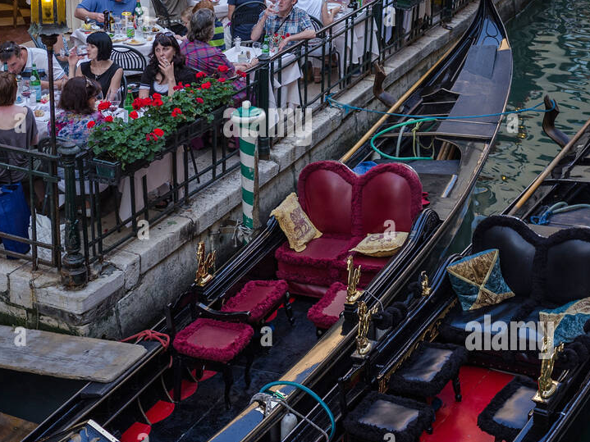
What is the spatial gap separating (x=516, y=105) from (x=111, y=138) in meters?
7.54

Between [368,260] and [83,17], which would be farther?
[83,17]

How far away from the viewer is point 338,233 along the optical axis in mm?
6854

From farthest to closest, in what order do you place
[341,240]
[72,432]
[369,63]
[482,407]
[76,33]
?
[369,63], [76,33], [341,240], [482,407], [72,432]

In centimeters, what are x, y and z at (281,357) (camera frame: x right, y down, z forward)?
(-8, 80, 603)

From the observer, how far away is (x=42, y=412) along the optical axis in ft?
18.9

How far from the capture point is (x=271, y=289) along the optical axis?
620 cm

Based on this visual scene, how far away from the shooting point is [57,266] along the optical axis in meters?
5.80

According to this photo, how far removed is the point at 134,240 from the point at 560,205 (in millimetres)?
3292

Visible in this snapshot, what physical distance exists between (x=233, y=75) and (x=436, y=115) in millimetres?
2334

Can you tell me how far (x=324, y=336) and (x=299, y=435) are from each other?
2.87ft

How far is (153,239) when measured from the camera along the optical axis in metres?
6.37

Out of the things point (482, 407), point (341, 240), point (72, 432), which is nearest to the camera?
point (72, 432)

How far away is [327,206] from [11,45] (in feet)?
7.72

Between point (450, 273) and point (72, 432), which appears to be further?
point (450, 273)

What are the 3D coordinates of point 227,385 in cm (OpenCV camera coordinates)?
(-36, 88, 549)

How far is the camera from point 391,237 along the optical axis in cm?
662

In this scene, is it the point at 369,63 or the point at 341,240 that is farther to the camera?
the point at 369,63

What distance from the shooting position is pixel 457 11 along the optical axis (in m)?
12.7

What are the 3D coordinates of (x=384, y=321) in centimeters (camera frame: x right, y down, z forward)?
(48, 54, 557)

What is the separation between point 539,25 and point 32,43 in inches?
356

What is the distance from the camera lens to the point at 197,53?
734 centimetres

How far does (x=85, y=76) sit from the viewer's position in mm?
6934
